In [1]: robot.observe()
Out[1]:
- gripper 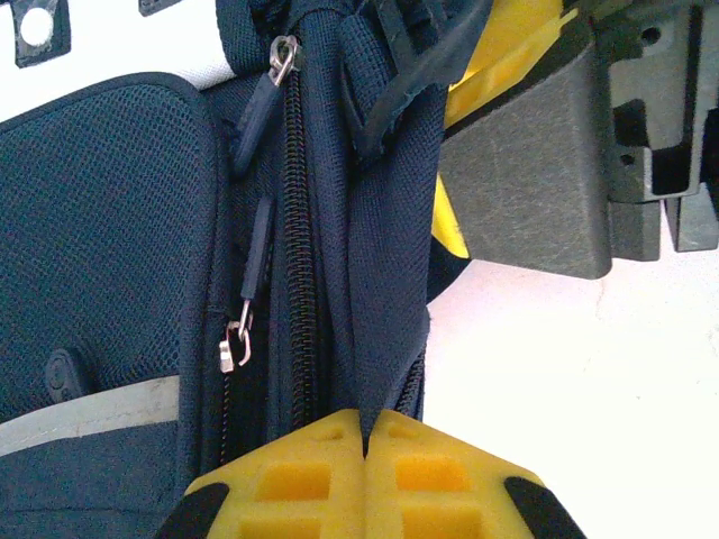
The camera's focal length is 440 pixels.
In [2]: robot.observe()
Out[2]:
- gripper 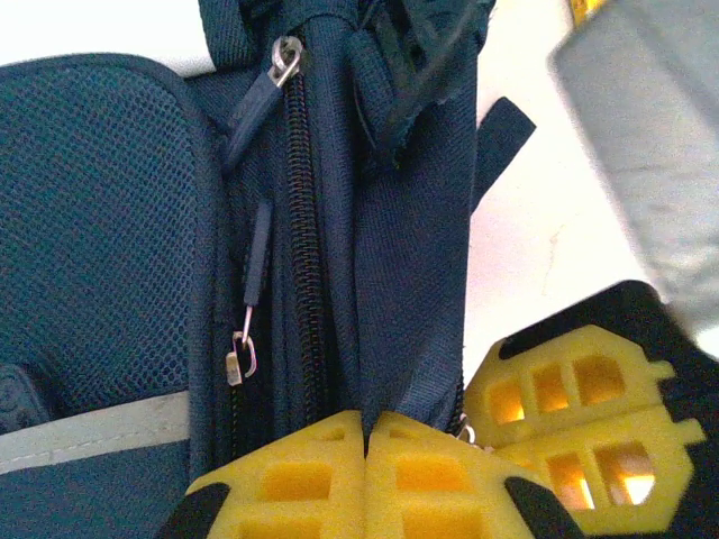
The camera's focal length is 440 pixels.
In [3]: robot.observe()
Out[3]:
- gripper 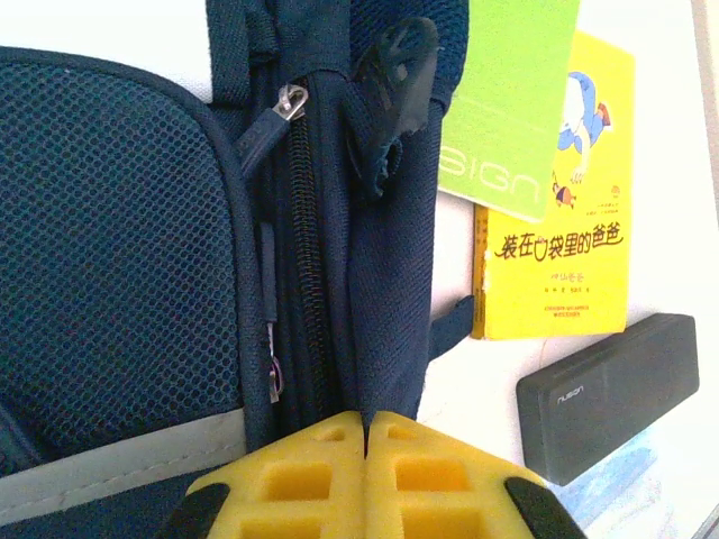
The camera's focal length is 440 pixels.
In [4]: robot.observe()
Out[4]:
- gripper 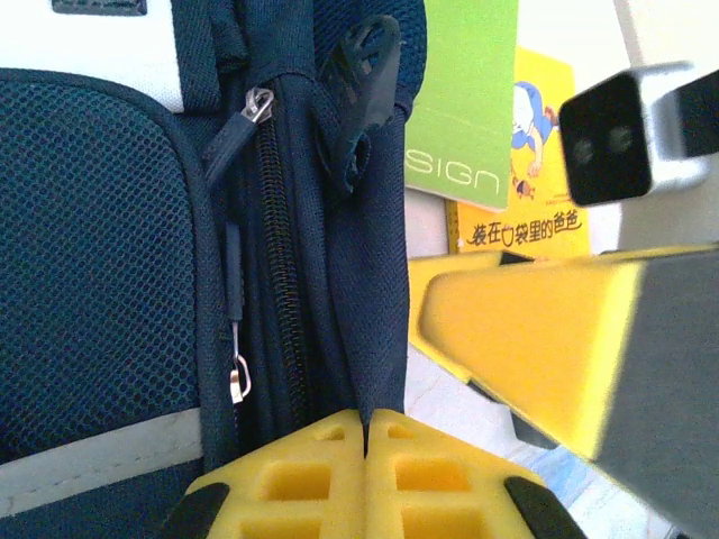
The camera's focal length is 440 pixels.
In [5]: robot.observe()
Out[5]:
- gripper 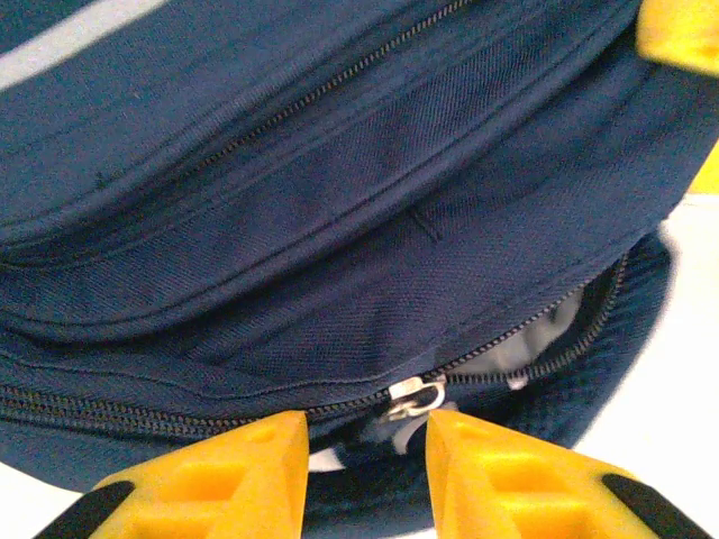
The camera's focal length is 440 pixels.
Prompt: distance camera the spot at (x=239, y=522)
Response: It's about 55 mm away.

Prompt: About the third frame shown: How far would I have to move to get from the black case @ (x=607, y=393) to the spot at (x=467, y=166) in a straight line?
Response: 193 mm

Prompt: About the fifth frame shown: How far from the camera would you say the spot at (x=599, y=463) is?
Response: It's about 68 mm away.

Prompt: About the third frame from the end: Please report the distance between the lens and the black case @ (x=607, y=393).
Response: That's 307 mm.

